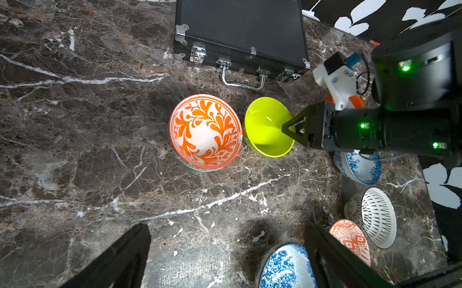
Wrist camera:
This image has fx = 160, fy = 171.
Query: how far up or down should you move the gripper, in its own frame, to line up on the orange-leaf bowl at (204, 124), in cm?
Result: 2.0 down
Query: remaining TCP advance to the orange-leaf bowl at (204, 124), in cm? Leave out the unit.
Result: 20.8
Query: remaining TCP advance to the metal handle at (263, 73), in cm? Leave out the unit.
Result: 32.5
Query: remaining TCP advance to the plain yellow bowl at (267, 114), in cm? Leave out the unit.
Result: 25.2
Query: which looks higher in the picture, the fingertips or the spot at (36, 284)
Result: the fingertips
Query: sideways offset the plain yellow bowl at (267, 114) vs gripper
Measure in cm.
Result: 8.2 right
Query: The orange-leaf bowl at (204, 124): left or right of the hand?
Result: left
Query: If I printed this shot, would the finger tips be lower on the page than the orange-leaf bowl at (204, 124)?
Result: yes
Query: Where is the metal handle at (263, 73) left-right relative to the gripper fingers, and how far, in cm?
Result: 8.3 right
